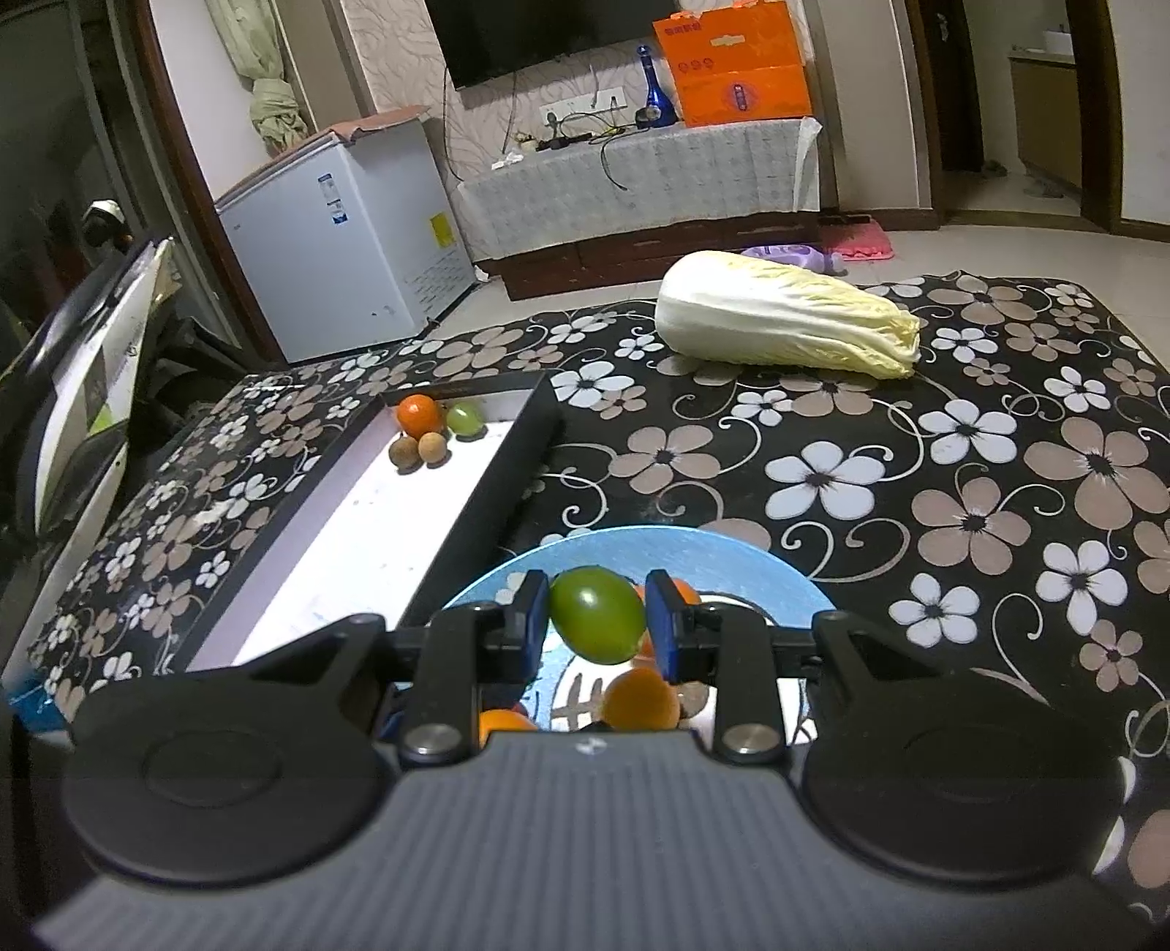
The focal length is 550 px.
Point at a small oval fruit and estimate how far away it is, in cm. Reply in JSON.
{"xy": [594, 609], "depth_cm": 13.1}
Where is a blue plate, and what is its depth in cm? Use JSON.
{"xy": [725, 569], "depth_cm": 23.9}
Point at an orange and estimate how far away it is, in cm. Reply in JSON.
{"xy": [420, 418], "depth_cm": 42.0}
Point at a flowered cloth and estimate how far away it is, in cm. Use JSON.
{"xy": [985, 506], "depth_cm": 24.4}
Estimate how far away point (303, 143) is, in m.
1.511
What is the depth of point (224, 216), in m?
1.777
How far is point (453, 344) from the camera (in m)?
0.622
